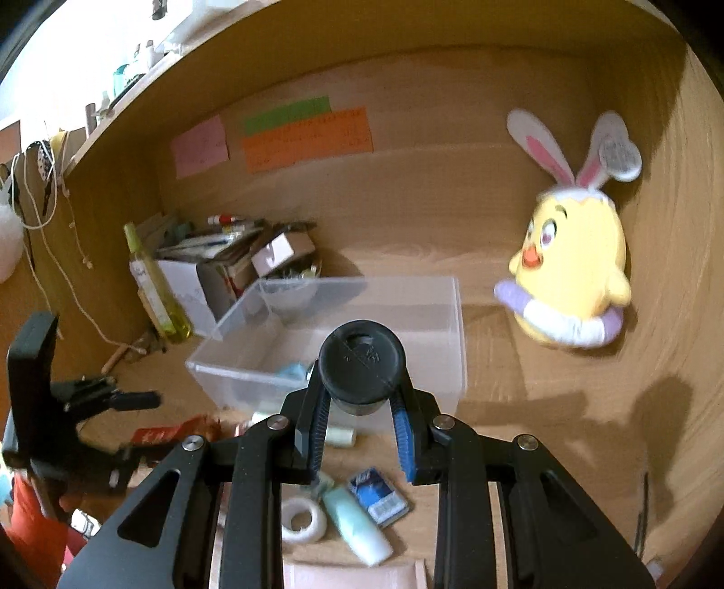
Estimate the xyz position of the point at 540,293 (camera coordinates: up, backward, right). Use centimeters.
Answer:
(0.7, -23.3, 18.1)

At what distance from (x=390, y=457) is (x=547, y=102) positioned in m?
0.438

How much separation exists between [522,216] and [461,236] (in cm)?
9.5

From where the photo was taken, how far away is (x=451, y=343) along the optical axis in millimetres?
288

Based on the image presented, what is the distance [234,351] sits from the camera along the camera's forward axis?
311mm

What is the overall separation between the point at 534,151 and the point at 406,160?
169 millimetres

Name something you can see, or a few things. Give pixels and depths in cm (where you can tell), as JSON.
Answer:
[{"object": "blue card", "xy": [378, 496], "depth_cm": 17.8}, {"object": "black-capped tube", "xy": [361, 358], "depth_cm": 9.5}, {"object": "tape roll", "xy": [301, 519], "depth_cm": 17.2}, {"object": "yellow plush chick", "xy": [573, 277], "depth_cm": 20.3}, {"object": "clear plastic bin", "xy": [453, 326]}]

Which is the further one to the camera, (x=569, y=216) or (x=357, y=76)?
(x=357, y=76)

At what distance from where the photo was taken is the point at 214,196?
17.22 inches

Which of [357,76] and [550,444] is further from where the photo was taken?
[357,76]

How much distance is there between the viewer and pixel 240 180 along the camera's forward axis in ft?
1.343

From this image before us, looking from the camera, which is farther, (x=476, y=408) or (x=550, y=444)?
(x=476, y=408)

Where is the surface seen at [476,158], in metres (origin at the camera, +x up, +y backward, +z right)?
(0.182, -0.302, 0.153)

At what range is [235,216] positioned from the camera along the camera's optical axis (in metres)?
0.442

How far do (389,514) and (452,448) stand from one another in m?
0.156

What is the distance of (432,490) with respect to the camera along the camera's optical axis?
0.588 ft

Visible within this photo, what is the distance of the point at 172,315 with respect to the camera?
38.9 cm

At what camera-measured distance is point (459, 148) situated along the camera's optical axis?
0.302 meters
